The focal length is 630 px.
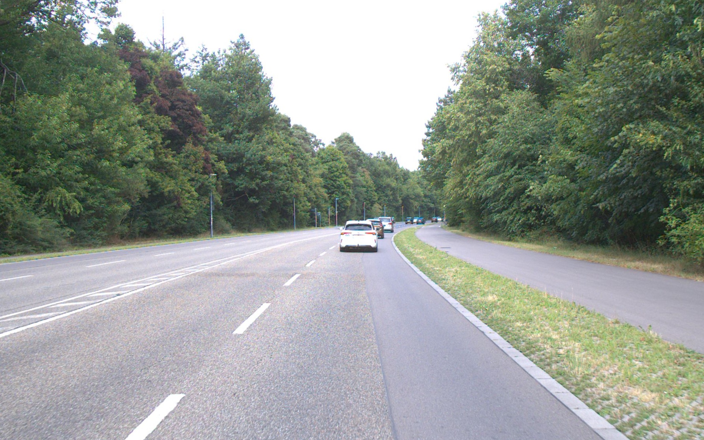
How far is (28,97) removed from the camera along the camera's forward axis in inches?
1231

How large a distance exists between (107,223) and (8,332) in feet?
101

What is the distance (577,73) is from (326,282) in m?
22.9

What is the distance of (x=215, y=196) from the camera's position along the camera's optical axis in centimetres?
6193

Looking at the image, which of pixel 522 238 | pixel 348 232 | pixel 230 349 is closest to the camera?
pixel 230 349

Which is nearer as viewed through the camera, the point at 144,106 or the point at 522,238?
the point at 522,238

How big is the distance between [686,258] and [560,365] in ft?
39.6

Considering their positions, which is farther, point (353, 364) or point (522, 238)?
point (522, 238)

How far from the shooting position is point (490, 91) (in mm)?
45782

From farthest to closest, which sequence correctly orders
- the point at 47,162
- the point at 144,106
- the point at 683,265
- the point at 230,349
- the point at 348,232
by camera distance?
the point at 144,106
the point at 47,162
the point at 348,232
the point at 683,265
the point at 230,349

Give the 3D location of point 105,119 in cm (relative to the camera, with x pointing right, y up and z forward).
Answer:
(-1547, 603, 4009)

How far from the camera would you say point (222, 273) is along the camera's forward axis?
17.6m

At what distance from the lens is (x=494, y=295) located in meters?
12.3

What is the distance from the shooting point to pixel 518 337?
807 centimetres

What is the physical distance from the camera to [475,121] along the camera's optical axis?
46.8 meters

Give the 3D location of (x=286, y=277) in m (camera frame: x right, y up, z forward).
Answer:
(-1.66, -1.40, 16.25)

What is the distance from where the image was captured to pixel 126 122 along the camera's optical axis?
121ft

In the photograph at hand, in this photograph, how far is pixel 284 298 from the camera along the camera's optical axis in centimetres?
1198

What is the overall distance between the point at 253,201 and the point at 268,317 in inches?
2327

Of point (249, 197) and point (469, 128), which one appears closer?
point (469, 128)

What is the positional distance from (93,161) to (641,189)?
94.0 feet

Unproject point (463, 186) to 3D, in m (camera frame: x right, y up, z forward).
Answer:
(8.87, 2.59, 50.24)

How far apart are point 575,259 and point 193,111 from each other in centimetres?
4279
